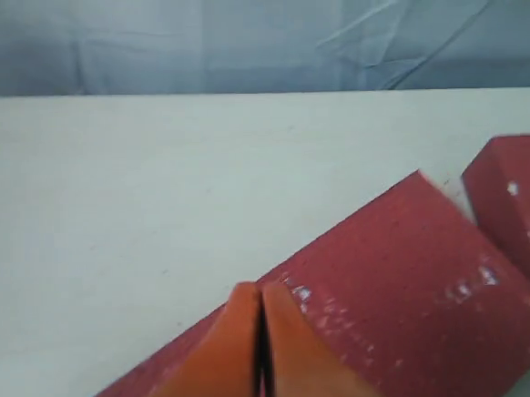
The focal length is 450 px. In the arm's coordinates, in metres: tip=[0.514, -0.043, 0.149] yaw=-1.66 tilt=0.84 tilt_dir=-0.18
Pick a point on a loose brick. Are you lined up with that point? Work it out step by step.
Loose brick: pixel (394, 290)
Going straight down, the gripper lands at: (231, 382)
Gap right in the picture: about 0.086 m
Gap up in the picture: about 0.042 m
Picture right, in the arm's axes = (cos(yaw), sin(yaw)) = (cos(-1.66), sin(-1.66)) = (-0.089, -0.996)
Picture up, in the arm's axes = (-sin(yaw), cos(yaw)) = (0.996, -0.089)
Move = gap right * picture right + gap up * picture up = 0.086 * (-0.089, -0.996) + 0.042 * (0.996, -0.089) = (0.034, -0.089) m
Target = tip + move = (0.514, -0.043) + (0.034, -0.089) = (0.548, -0.132) m
Length of the move = sqrt(0.034^2 + (-0.089)^2) = 0.095 m
Lined up (within 0.02 m)? 0.095 >= 0.02, so no
